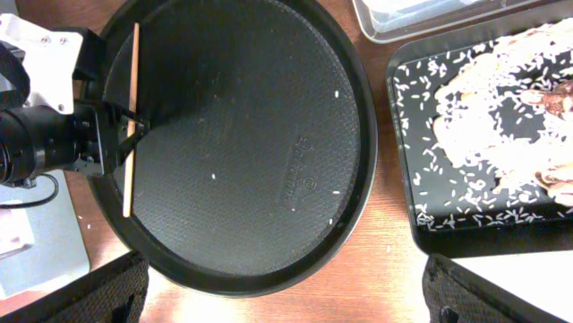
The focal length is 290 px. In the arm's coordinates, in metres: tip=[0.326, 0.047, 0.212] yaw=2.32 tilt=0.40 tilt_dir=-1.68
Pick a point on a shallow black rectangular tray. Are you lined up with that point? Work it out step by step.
Shallow black rectangular tray: at (466, 239)
Going straight down, the gripper lands at: (340, 169)
Error right in the image ≈ 0.119 m
Error up in the image ≈ -0.057 m
Image right, in the arm's axes = (cos(yaw), sin(yaw)) = (cos(2.32), sin(2.32)) = (-0.681, 0.732)
Image up, in the arm's axes = (-sin(yaw), cos(yaw)) = (-0.732, -0.681)
Move = error right · image right + error up · image up = 0.119 · (-0.681, 0.732) + (-0.057) · (-0.732, -0.681) = (-0.039, 0.126) m
Goal = tip + move = (0.326, 0.047) + (-0.039, 0.126) = (0.287, 0.173) m
Length of the move = √((-0.039)² + 0.126²) = 0.132 m
Lined up (within 0.02 m)? 0.132 ≥ 0.02, so no
